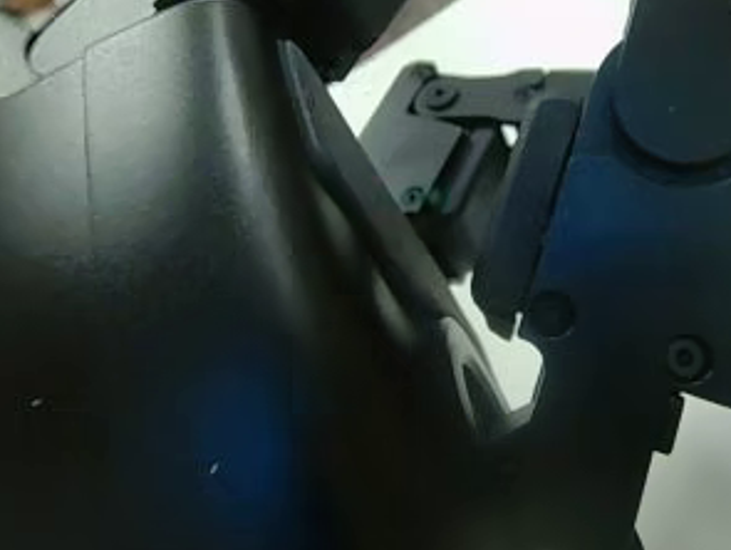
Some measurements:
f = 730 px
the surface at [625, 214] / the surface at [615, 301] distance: 1cm
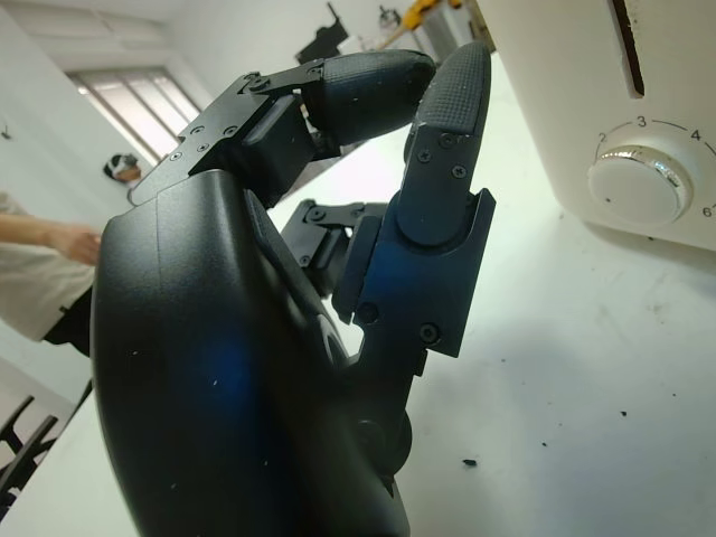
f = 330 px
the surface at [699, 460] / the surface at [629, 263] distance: 8cm
